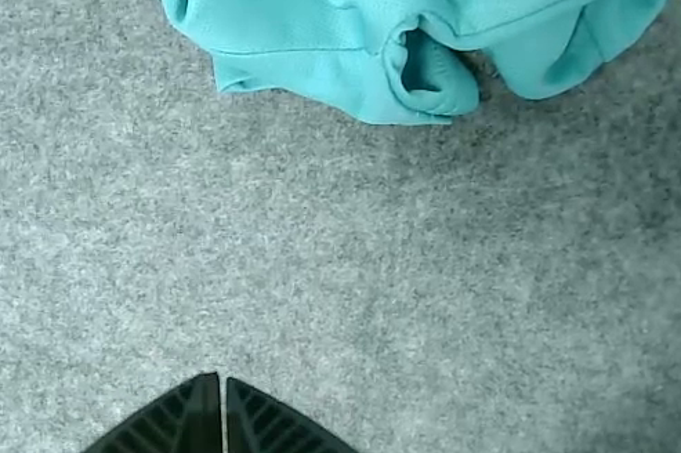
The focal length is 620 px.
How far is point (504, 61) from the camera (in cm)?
19.6
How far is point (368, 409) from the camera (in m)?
0.242
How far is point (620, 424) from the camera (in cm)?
22.3
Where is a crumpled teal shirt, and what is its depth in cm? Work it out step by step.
Location: (370, 14)
Endpoints: (188, 38), (638, 38)
Size in pixels = 638 - 188 = 450 px
Actual size ≈ 14.1 cm
Distance = focal length × actual size / size in pixels = 620 × 14.1 / 450 = 19.4 cm
